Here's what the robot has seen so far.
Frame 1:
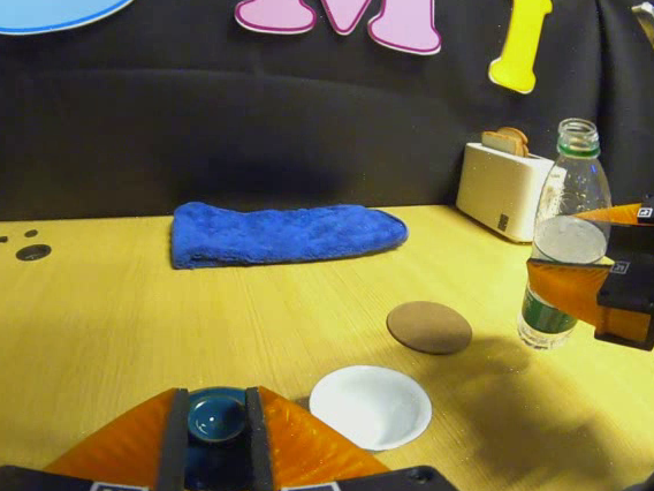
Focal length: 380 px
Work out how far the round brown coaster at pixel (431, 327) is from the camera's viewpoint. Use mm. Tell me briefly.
Around 391mm.
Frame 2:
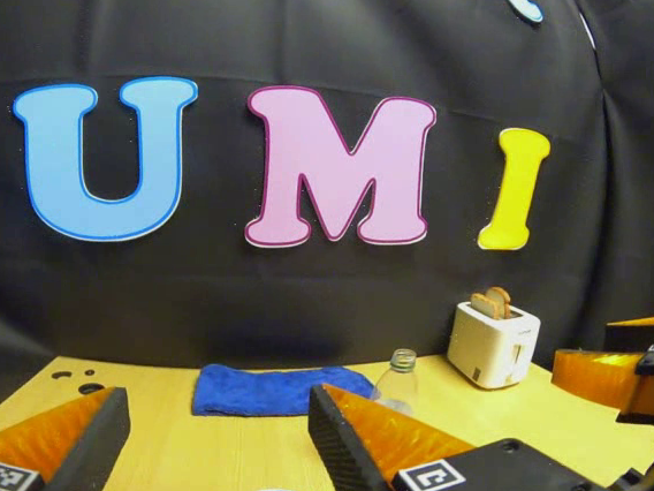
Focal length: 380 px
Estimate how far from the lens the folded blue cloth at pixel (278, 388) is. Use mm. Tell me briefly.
Looks like 702mm.
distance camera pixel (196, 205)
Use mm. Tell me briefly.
Around 623mm.
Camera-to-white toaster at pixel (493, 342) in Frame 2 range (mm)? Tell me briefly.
678mm.
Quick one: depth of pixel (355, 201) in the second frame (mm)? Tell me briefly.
I'd estimate 696mm.
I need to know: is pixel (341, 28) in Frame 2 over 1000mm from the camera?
no
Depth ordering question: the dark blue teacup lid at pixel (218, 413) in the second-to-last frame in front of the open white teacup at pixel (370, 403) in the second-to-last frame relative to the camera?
yes
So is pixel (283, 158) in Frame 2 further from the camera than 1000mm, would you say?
no
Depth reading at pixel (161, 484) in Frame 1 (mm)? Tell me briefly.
Estimated at 67mm.
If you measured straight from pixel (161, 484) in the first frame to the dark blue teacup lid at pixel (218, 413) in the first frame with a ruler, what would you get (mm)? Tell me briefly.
About 54mm.
